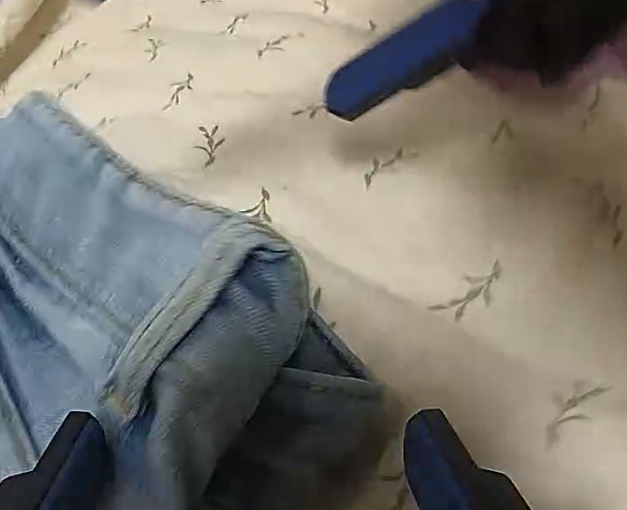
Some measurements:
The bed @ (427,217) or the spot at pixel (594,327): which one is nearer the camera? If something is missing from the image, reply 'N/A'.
the spot at pixel (594,327)

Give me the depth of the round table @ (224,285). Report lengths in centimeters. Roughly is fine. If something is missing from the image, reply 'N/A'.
N/A

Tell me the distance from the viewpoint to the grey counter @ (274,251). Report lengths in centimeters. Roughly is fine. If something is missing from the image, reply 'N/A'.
N/A

